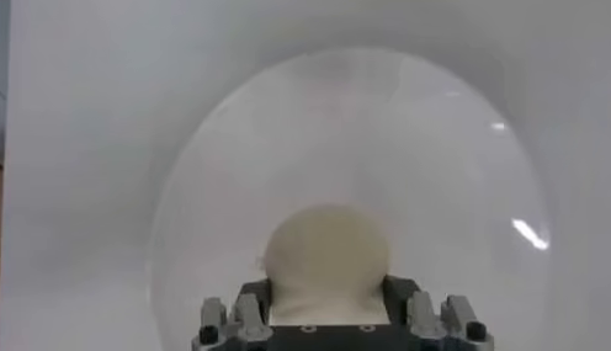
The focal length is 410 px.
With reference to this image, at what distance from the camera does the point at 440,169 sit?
32.2 cm

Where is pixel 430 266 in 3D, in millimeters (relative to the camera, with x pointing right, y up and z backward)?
(100, -73, -322)

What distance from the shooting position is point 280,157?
0.965 feet

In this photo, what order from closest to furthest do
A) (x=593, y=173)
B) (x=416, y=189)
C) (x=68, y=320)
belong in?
(x=68, y=320), (x=416, y=189), (x=593, y=173)

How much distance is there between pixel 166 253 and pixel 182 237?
0.048 feet

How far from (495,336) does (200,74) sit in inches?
12.43

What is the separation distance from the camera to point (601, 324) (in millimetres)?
364

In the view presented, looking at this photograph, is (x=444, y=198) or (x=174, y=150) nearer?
(x=174, y=150)

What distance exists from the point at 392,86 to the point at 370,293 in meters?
0.159

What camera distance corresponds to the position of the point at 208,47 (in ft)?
0.961

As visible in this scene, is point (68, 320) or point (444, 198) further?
point (444, 198)

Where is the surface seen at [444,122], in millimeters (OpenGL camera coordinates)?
(108, 41, -317)

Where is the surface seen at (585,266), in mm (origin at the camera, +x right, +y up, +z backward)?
(256, -83, -361)

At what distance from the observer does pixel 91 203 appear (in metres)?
0.272

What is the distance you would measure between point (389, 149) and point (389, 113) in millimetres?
27

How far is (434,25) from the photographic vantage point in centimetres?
33.2

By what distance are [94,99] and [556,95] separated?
373 millimetres

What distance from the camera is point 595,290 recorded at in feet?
1.190

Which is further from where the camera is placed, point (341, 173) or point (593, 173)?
point (593, 173)

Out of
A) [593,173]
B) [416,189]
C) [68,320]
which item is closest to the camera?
[68,320]

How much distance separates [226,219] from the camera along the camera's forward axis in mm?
285

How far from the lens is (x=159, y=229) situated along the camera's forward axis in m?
0.264

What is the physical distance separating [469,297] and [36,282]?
1.054ft
